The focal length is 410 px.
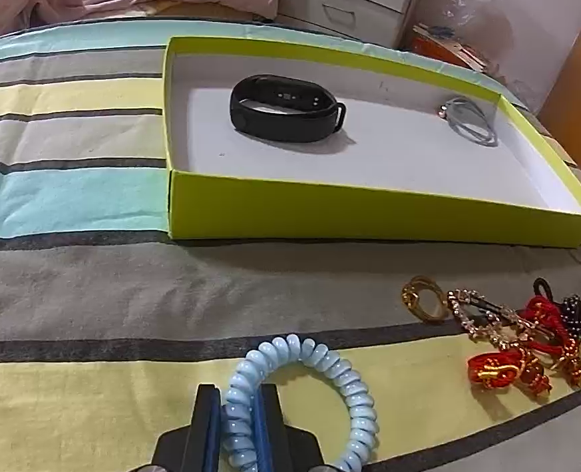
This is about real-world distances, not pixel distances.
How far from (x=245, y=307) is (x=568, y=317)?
16.0 cm

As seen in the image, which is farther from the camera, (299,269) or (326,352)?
(299,269)

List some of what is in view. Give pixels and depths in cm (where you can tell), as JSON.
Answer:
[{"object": "pale-blue spiral hair tie", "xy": [298, 398]}, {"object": "striped bedspread", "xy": [32, 291], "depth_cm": 12.8}, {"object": "yellow-green tray", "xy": [351, 218], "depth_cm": 17.4}]

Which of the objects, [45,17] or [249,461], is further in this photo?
[45,17]

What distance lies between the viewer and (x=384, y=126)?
10.59 inches

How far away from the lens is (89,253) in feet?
0.480

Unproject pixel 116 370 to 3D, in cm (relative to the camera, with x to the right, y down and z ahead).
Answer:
(-5.6, 4.3, 11.8)

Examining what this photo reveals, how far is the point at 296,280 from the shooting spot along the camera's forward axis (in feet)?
0.534

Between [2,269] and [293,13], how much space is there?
4.158ft

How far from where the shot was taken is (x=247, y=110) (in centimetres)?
21.4

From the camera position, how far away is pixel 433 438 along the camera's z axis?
0.429 feet

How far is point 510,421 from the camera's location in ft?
0.469

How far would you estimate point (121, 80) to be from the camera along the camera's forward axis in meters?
0.246

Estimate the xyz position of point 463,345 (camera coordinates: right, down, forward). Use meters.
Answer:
(0.077, 0.045, 0.164)

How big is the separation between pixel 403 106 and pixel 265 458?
11.15 inches

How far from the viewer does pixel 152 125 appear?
0.215 metres

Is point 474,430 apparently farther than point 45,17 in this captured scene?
No

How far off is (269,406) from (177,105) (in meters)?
0.190
